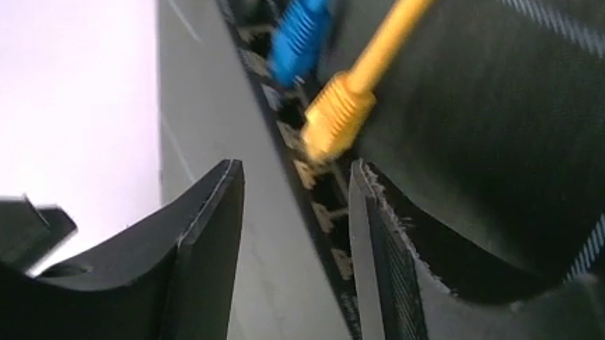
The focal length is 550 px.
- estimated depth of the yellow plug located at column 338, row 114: 15.2 cm.
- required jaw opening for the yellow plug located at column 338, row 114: 1.6 cm.
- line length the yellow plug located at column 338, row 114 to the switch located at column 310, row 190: 2.7 cm.
